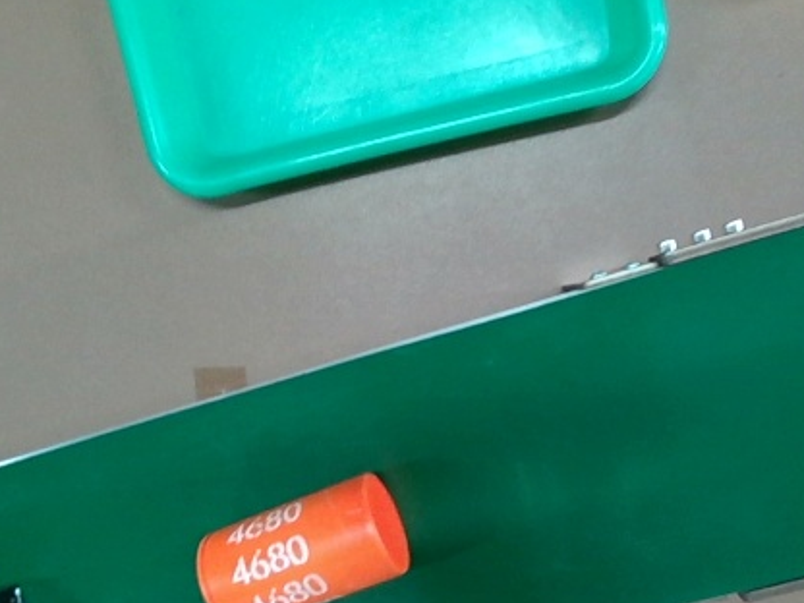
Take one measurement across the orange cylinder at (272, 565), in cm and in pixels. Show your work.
Actual size ≈ 8.7 cm
Edges: (201, 592), (399, 518)
Size in pixels = √((399 - 201)² + (592 - 518)²) = 211 px
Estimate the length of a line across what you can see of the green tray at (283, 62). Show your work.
Actual size ≈ 24.9 cm
Edges: (128, 71), (654, 71)
Size in pixels = 654 - 128 = 526 px
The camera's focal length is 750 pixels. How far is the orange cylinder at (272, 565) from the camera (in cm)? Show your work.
Depth = focal length × actual size / size in pixels = 750 × 8.7 / 211 = 30.9 cm
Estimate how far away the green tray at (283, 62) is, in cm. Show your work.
Depth = focal length × actual size / size in pixels = 750 × 24.9 / 526 = 35.5 cm
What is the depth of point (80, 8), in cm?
37.9
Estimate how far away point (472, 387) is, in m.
0.327
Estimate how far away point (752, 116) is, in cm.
36.5
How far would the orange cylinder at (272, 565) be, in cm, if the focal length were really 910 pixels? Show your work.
Depth = focal length × actual size / size in pixels = 910 × 8.7 / 211 = 37.5 cm
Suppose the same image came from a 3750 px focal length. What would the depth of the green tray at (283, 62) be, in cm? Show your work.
Depth = focal length × actual size / size in pixels = 3750 × 24.9 / 526 = 177.5 cm
